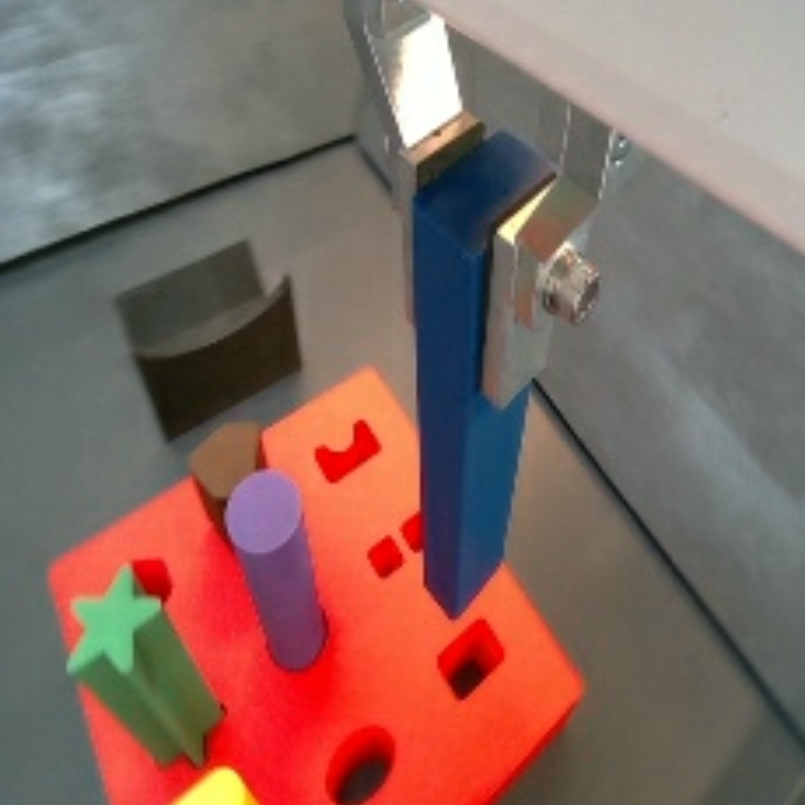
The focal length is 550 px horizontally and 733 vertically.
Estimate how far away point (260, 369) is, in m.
0.451
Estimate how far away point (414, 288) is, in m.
0.139
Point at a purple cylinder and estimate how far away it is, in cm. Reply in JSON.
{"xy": [267, 523], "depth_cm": 23.5}
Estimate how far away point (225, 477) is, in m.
0.302
